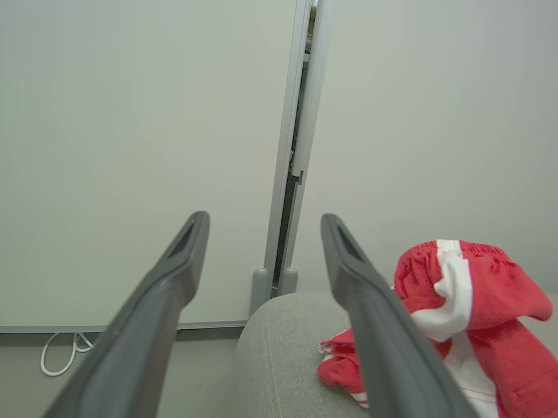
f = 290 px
Looking at this photo, what's the depth of the spot at (x=24, y=211) in millimeters?
=> 555
what is distance of the spot at (x=336, y=131) to the camera
Report lengths in millimeters.
=> 649
Calculate the distance from the spot at (x=24, y=211) to the spot at (x=270, y=130). Report lengths in millimeters.
=> 543
What's the depth of the spot at (x=270, y=130) in this frame in millimeters?
=> 620
